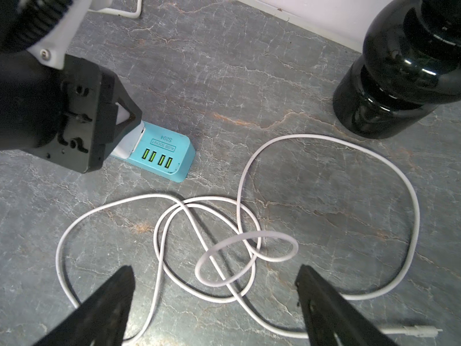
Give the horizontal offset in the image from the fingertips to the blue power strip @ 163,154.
left: 5.8 cm
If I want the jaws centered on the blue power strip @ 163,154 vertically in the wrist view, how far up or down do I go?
up: 0.2 cm
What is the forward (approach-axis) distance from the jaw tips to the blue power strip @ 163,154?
14.3 cm
